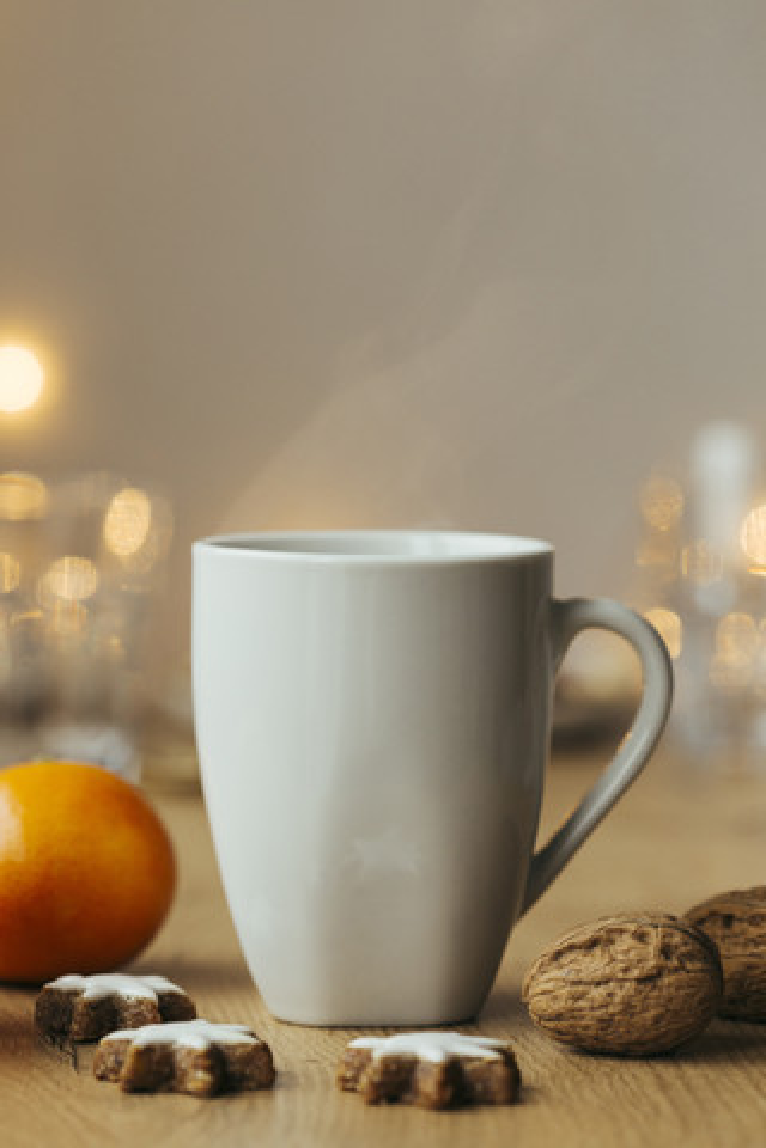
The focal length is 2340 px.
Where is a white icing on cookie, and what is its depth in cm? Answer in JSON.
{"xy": [187, 1034], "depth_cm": 47.4}
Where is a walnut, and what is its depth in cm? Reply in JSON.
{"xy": [625, 986], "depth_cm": 48.5}
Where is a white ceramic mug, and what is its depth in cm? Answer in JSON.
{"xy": [386, 756], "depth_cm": 49.9}
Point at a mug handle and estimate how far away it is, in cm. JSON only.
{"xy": [630, 742], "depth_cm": 52.8}
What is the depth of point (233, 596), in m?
0.504
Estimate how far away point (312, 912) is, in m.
0.508
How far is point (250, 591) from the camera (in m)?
0.501
